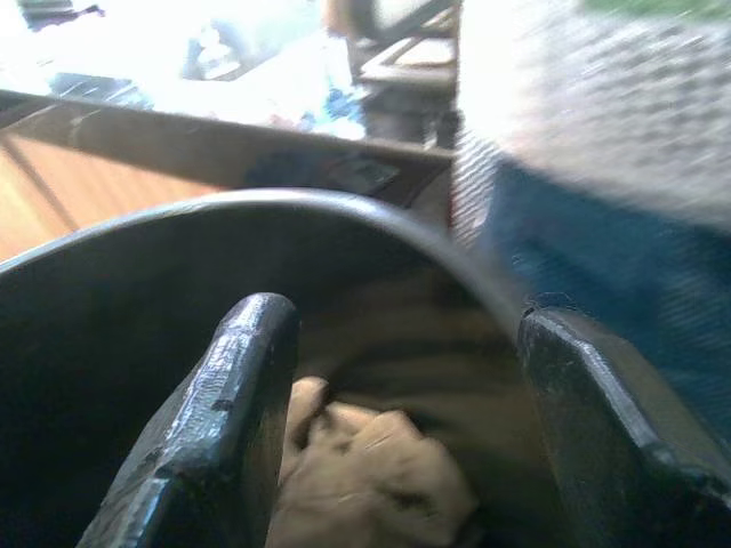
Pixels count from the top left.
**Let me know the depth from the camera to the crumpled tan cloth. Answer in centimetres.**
25.1

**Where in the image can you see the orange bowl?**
not in the image

